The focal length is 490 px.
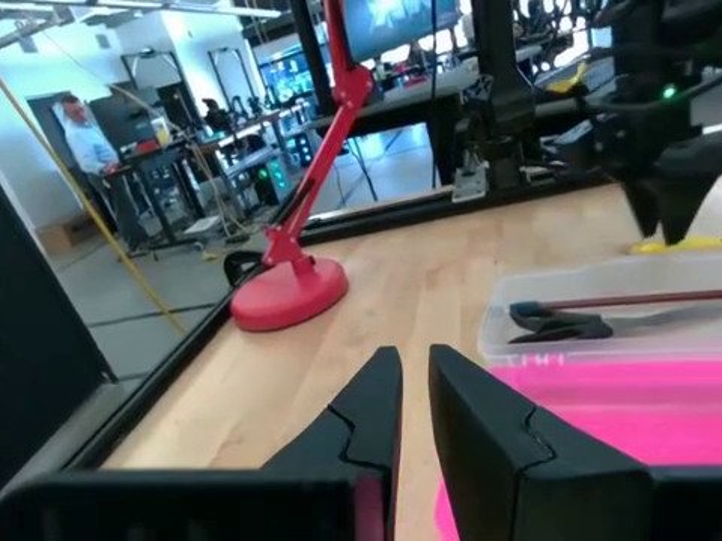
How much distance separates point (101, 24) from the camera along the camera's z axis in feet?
15.13

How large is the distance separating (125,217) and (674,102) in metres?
4.51

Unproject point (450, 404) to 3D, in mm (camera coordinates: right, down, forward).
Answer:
(16, 24, 86)

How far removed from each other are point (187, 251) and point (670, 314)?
4271 mm

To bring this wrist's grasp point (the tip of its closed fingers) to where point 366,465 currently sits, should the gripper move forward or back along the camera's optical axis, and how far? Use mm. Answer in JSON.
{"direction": "back", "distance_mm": 51}

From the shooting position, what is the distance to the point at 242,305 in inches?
23.48

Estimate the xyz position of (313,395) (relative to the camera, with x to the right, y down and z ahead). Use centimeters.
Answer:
(-4.2, 11.1, 43.1)

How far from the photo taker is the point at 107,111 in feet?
14.09

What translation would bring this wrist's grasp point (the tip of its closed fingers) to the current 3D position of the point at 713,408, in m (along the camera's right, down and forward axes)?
(0.197, 0.061, 0.172)

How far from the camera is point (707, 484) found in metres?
0.03

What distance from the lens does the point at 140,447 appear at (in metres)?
0.44

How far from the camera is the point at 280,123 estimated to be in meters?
4.66

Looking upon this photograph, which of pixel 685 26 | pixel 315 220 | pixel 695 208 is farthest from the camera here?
pixel 315 220

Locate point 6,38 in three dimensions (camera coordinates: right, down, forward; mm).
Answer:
(-3162, -2074, 4346)

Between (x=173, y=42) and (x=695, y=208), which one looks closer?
(x=695, y=208)

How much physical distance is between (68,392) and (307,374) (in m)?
2.37

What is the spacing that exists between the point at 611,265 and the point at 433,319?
0.552 feet

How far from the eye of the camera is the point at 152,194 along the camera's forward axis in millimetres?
4160

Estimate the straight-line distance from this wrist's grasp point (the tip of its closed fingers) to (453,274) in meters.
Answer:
0.47

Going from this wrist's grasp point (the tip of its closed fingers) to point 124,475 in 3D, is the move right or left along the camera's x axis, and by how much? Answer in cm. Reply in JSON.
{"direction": "left", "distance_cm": 2.8}

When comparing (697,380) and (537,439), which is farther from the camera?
(697,380)

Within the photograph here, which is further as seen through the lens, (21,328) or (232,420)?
(21,328)

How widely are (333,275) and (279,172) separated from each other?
4227mm

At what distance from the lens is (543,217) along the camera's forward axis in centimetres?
64.1

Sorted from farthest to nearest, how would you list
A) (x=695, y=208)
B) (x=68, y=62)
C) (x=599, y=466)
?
(x=68, y=62)
(x=695, y=208)
(x=599, y=466)

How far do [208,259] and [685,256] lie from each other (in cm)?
377.4

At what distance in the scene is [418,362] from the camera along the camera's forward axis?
42.9 centimetres
